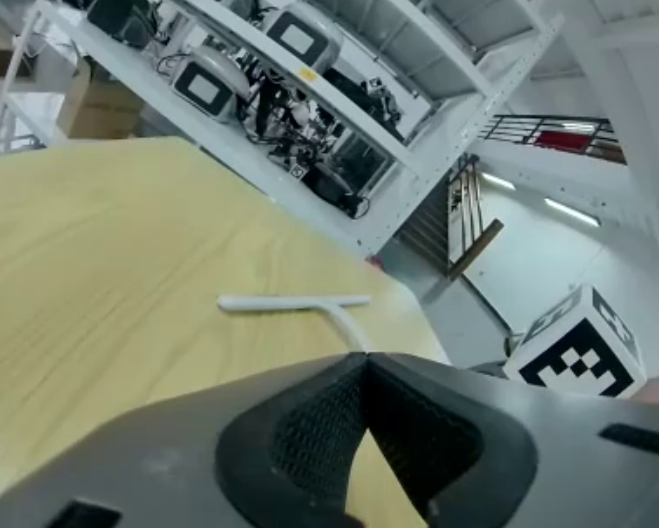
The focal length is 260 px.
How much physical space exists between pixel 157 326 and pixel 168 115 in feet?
3.26

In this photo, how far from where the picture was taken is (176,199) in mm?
300

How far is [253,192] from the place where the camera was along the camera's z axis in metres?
0.48

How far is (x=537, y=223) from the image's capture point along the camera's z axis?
13.381 ft

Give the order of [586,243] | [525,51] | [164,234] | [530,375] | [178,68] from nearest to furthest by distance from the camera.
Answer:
[530,375] → [164,234] → [525,51] → [178,68] → [586,243]

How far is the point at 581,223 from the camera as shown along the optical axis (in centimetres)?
328.7

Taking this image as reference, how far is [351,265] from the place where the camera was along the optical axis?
19.69 inches

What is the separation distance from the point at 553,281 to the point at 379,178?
3.99 meters

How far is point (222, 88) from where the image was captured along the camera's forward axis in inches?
36.91

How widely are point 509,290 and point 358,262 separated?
4.85 metres

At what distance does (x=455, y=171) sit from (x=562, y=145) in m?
2.23

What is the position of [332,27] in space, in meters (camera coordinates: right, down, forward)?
(-0.015, -0.950, 0.817)

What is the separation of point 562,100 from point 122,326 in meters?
6.39

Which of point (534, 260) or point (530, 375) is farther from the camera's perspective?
point (534, 260)

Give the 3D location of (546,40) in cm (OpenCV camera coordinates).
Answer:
(87.6, -89.5, 62.8)

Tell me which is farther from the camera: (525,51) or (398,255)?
(398,255)

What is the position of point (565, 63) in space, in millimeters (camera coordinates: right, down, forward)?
(4235, -3531, 2802)

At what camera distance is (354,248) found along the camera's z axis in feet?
3.59

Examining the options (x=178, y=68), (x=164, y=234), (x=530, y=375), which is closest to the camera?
(x=530, y=375)

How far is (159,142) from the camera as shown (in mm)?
378

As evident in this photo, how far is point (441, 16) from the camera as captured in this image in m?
1.01

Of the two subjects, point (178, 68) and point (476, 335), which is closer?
point (178, 68)

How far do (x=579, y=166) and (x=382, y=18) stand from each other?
3922 mm
